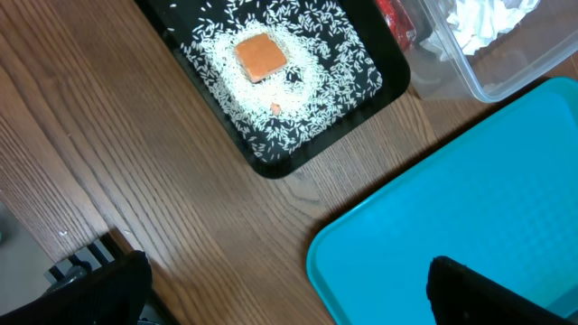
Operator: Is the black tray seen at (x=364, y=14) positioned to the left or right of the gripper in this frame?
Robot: Right, as far as I can tell.
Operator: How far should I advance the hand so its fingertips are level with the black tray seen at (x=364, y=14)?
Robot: Around 263 millimetres to go.
